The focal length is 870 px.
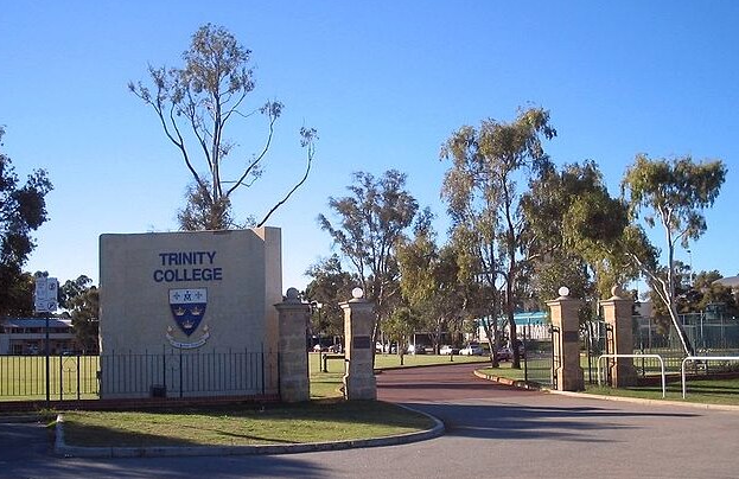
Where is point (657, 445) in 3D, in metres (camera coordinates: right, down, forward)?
(4.72, 3.37, 14.26)

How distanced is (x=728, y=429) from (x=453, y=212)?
28.8m

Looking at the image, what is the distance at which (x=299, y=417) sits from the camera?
18.7 meters

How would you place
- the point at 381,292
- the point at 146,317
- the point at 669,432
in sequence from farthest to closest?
the point at 381,292 → the point at 146,317 → the point at 669,432

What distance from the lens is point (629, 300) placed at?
27827 millimetres

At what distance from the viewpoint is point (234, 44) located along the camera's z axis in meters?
41.2

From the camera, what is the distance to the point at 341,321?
257 ft

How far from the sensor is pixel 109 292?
24.3 m

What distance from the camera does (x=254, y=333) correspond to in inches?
957

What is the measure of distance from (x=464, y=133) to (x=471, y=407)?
2196 cm

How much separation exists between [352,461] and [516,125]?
30388 mm

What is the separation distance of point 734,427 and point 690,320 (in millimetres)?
23236

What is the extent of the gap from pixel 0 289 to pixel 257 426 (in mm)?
12201

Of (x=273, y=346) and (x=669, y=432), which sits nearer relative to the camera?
(x=669, y=432)

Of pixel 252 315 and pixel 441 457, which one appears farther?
pixel 252 315

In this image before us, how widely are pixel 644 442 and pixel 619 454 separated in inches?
63.5

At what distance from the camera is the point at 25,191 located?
81.8 ft

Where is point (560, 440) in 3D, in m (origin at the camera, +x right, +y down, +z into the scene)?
(3.33, 3.50, 15.17)

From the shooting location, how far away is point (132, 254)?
24.5 m

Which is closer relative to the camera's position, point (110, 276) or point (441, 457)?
point (441, 457)

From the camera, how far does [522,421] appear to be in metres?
18.7

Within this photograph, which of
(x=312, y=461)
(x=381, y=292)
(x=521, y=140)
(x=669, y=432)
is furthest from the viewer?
(x=381, y=292)

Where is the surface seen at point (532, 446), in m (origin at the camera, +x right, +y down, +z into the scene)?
(2.70, 3.44, 14.47)
